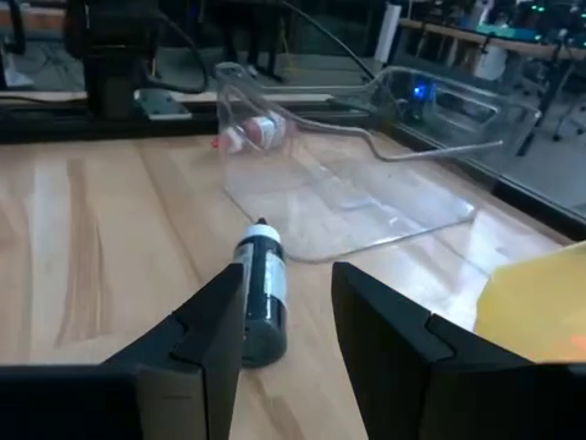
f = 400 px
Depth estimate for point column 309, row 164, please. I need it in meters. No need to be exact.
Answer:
0.28 m
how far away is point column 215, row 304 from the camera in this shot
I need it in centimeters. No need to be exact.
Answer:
8 cm
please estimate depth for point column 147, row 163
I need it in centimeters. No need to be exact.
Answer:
39 cm
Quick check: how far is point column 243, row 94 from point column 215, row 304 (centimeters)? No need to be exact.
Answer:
25 cm
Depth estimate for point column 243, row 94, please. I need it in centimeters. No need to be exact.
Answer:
30 cm
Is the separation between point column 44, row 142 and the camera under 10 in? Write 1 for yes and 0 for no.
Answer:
0
